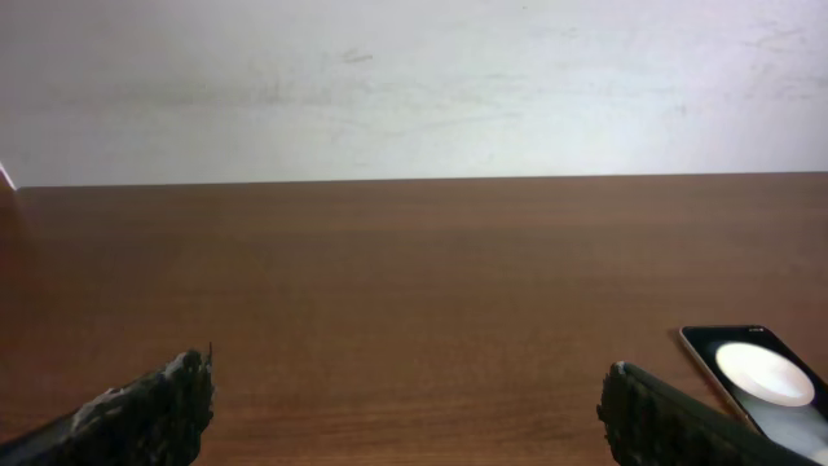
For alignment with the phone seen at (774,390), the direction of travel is right.
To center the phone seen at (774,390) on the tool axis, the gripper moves 0.253 meters to the right and 0.155 meters down.
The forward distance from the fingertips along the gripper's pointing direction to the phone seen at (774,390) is 0.144 meters.
